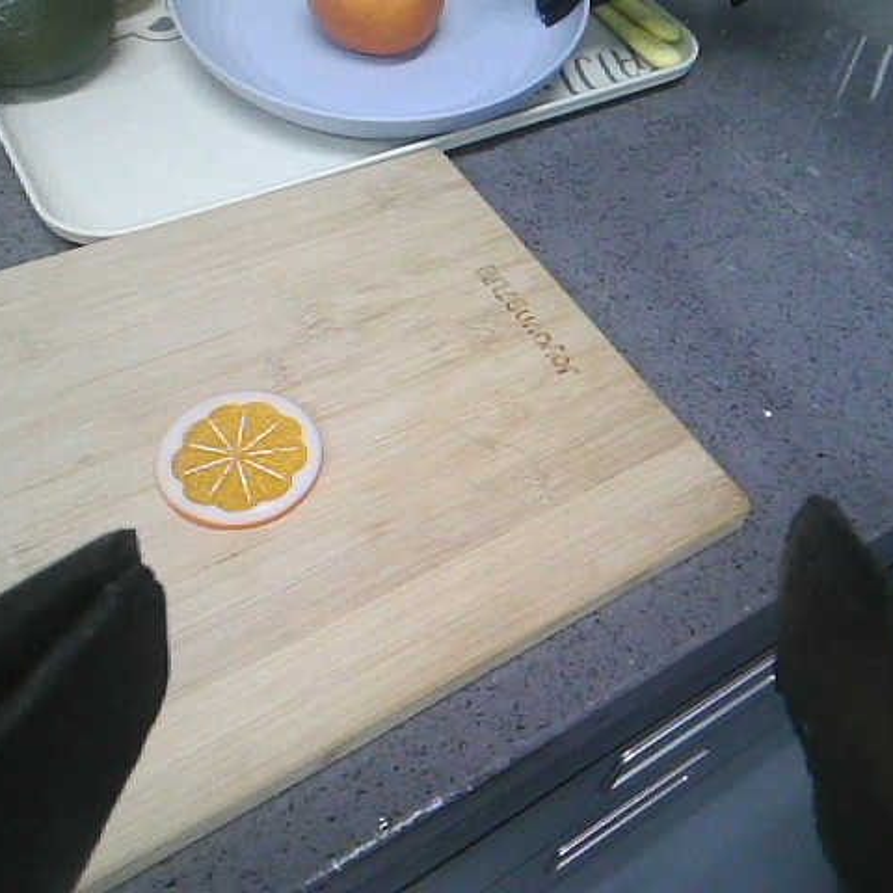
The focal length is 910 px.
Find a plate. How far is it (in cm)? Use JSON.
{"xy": [492, 51], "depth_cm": 53.2}
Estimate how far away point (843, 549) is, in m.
0.094
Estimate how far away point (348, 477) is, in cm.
33.0
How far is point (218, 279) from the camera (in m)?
0.383
